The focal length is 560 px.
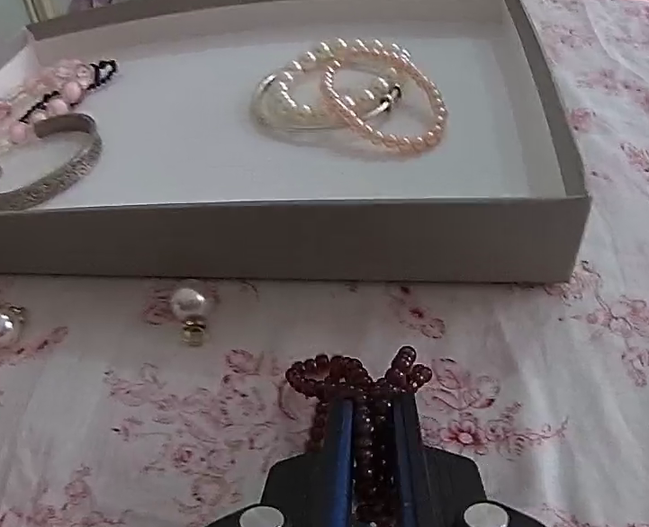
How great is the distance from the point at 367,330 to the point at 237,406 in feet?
0.143

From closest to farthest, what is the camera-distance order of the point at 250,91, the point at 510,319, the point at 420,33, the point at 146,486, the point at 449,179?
the point at 146,486 < the point at 510,319 < the point at 449,179 < the point at 250,91 < the point at 420,33

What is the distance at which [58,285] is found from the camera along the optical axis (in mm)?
192

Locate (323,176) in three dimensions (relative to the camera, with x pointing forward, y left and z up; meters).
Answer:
(0.211, 0.001, 0.033)

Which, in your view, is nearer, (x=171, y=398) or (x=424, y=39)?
(x=171, y=398)

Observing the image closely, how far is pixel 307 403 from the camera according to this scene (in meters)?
0.147

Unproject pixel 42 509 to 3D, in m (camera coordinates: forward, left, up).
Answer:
(0.132, 0.081, -0.069)

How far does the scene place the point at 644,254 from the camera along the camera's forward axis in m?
0.166

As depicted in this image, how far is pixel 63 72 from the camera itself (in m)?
0.290

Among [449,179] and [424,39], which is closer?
[449,179]

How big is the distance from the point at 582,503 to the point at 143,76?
29.9 centimetres

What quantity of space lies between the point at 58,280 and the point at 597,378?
0.187m

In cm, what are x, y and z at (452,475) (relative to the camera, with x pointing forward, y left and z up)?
(9.0, -2.2, -3.7)

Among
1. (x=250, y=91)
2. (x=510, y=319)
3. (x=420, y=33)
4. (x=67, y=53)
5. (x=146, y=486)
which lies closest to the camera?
(x=146, y=486)

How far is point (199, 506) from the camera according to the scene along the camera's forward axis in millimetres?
130

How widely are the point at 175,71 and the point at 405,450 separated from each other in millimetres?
265

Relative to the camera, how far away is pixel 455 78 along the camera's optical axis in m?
0.251

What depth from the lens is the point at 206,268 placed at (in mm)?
175

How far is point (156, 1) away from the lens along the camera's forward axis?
0.318 m

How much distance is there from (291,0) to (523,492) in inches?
11.45

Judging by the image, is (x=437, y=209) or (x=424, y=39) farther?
(x=424, y=39)

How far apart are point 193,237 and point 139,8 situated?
238 millimetres

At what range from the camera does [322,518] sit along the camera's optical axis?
0.264 ft
